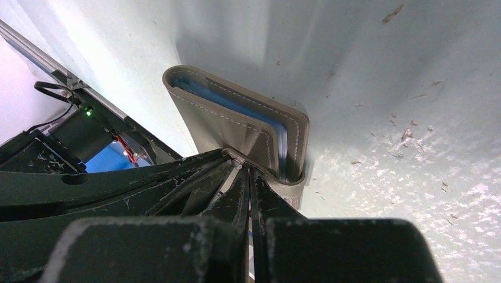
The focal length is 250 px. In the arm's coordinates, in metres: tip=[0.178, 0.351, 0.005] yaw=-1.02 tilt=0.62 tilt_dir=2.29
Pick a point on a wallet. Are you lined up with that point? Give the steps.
Wallet: at (238, 122)
Going straight down, the gripper lands at: (262, 158)
Offset right in the picture ~ -0.008 m
Offset up in the picture ~ 0.041 m
Picture right, in the arm's axes = (cos(yaw), sin(yaw)) = (cos(-1.02), sin(-1.02)) = (0.523, -0.852)
Picture up, in the arm's axes = (-sin(yaw), cos(yaw)) = (0.852, 0.523)
Move = offset right * picture right + offset up * picture up = -0.008 * (0.523, -0.852) + 0.041 * (0.852, 0.523) = (0.031, 0.028) m
Target = tip + move = (0.178, 0.351) + (0.031, 0.028) = (0.209, 0.379) m
Length of the move = sqrt(0.031**2 + 0.028**2) = 0.042 m
Lined up (within 0.02 m)? 0.042 >= 0.02, so no
